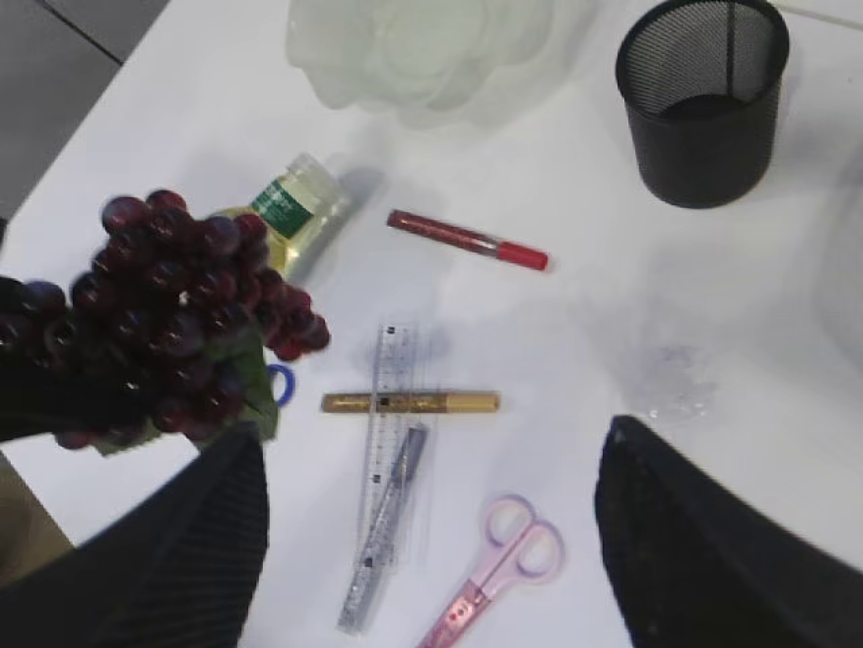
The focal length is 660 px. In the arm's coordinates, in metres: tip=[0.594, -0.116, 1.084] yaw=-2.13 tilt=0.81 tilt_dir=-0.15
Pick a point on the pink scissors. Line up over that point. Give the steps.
Pink scissors: pixel (502, 567)
Spot straight below the gripper: (614, 481)
Gap right in the picture: about -0.069 m
Gap up in the picture: about -0.048 m
Picture right, in the arm's axes = (cos(yaw), sin(yaw)) = (cos(-2.13), sin(-2.13)) = (-0.531, -0.848)
Picture up, in the arm's axes = (-sin(yaw), cos(yaw)) = (0.848, -0.531)
Move = gap right * picture right + gap up * picture up = -0.069 * (-0.531, -0.848) + (-0.048) * (0.848, -0.531) = (-0.004, 0.084) m
Goal = tip + move = (0.594, -0.116) + (-0.004, 0.084) = (0.590, -0.032) m
Distance to move = sqrt((-0.004)^2 + 0.084^2) = 0.084 m
Lined up before moving (within 0.02 m)? 0.084 >= 0.02, so no
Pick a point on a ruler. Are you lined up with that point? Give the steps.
Ruler: pixel (397, 338)
Spot straight below the gripper: (614, 481)
Gap right in the picture: about -0.144 m
Gap up in the picture: about 0.101 m
Picture right, in the arm's axes = (cos(yaw), sin(yaw)) = (cos(-2.13), sin(-2.13)) = (-0.531, -0.848)
Picture up, in the arm's axes = (-sin(yaw), cos(yaw)) = (0.848, -0.531)
Move = gap right * picture right + gap up * picture up = -0.144 * (-0.531, -0.848) + 0.101 * (0.848, -0.531) = (0.162, 0.068) m
Goal = tip + move = (0.594, -0.116) + (0.162, 0.068) = (0.756, -0.048) m
Distance to move = sqrt(0.162^2 + 0.068^2) = 0.176 m
Lined up (within 0.02 m)? 0.176 >= 0.02, so no
